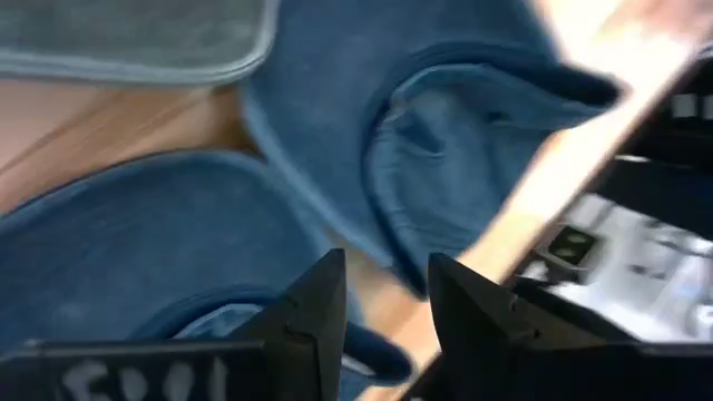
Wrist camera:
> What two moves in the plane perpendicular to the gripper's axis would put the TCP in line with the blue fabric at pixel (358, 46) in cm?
Correction is 1.1 cm left and 7.0 cm up.
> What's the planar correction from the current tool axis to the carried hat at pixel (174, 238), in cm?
Shift 10.8 cm left and 2.7 cm down.
